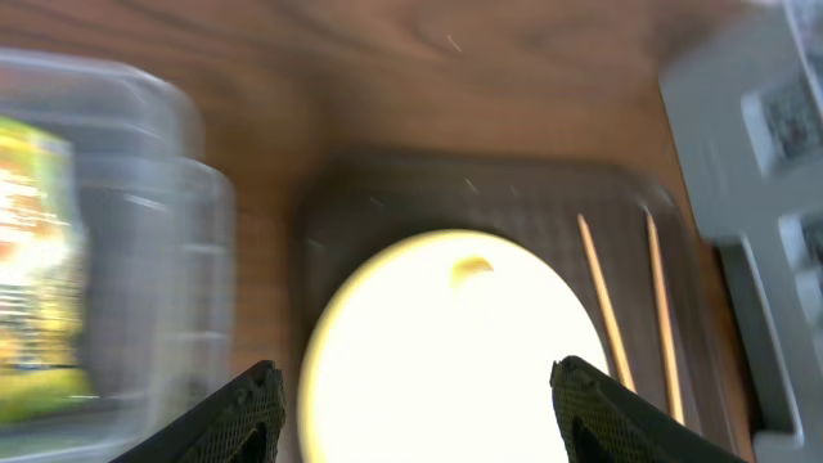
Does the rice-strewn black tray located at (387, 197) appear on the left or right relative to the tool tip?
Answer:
Left, as far as I can tell.
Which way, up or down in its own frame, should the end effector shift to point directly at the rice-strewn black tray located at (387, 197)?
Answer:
In the tool frame, pointing straight at the rice-strewn black tray located at (387, 197) requires the gripper to move down.
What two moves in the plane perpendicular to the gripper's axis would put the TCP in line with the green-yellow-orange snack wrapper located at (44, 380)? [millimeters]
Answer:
It's 163 mm to the left and 67 mm down.
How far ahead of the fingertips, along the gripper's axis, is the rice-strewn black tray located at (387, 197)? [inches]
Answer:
6.9 in in the pointing direction.
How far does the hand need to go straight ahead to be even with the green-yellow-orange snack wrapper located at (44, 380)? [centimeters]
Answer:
About 6.4 cm.
